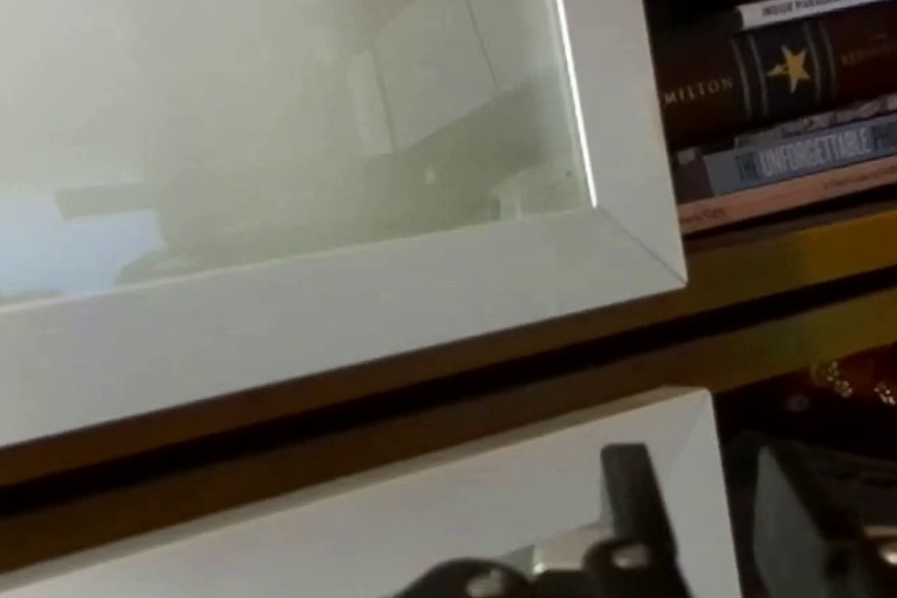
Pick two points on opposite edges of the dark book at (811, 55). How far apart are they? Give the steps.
Real size ≈ 4.3 cm
Edge pixels: (802, 19), (826, 108)
Size in the image = √((826 - 802)² + (108 - 19)²) = 92 px
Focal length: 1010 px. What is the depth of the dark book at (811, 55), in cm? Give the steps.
Distance from the camera = focal length × real size / size in the image = 1010 × 4.3 / 92 = 47.2 cm
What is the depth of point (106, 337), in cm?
18.0
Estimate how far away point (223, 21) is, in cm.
20.6
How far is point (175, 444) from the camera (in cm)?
20.7
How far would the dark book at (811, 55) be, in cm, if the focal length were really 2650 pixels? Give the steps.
Distance from the camera = focal length × real size / size in the image = 2650 × 4.3 / 92 = 123.9 cm
